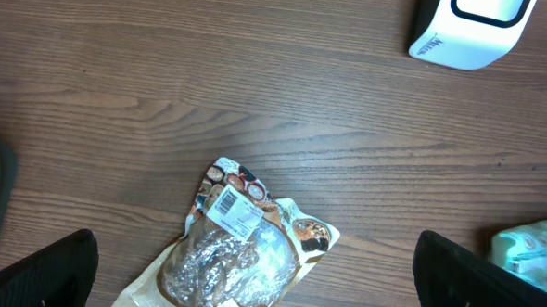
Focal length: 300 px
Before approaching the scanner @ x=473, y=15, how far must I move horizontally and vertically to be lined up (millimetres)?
221 right and 54 up

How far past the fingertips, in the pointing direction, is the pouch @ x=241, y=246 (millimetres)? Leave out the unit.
157

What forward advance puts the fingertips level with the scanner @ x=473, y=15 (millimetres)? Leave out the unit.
252

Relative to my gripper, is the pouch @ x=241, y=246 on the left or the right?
left

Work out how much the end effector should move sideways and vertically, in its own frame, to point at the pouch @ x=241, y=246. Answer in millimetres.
10 left and 158 down

